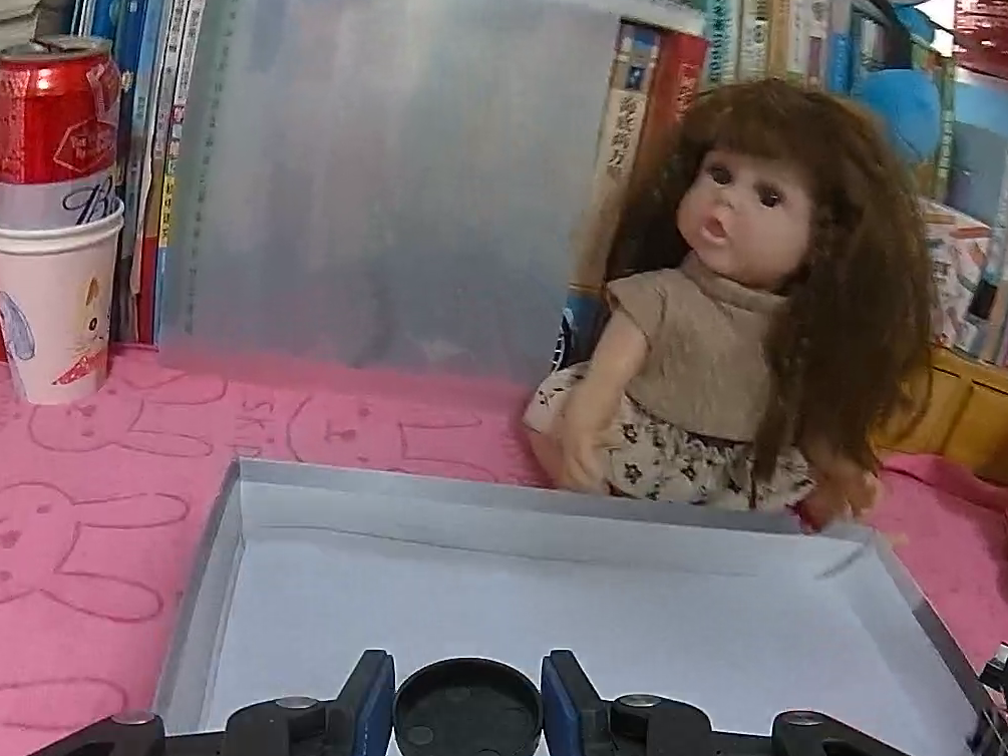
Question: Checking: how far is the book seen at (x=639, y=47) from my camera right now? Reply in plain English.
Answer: I'd say 362 mm.

